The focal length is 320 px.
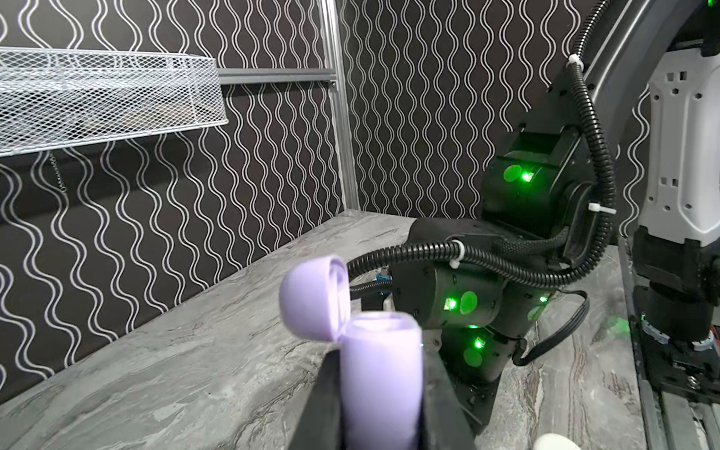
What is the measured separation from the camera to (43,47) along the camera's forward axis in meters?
0.49

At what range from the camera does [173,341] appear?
0.56 m

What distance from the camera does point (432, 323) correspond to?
21.0 cm

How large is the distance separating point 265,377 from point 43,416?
27.2 cm

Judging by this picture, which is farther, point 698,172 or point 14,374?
point 14,374

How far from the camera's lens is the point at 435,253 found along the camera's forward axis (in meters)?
0.20

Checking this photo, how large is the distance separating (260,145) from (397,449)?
807 millimetres

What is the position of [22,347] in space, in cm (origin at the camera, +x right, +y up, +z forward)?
(-49.4, -16.4, 53.4)

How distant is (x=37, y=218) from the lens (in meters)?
0.52

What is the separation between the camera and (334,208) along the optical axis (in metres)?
1.04

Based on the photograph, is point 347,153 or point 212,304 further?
point 347,153

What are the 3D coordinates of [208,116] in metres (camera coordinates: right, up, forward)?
(-0.259, 0.178, 0.553)

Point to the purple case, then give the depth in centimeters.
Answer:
(379, 380), 7.4 centimeters

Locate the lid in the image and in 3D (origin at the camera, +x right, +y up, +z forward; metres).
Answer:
[313, 296], at (-0.012, -0.017, 0.086)

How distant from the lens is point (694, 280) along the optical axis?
326 mm

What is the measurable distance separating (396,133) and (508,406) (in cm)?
69.1

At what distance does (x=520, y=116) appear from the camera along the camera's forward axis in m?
0.67

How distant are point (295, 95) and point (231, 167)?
26.5 cm

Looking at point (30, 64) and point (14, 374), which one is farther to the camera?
point (14, 374)
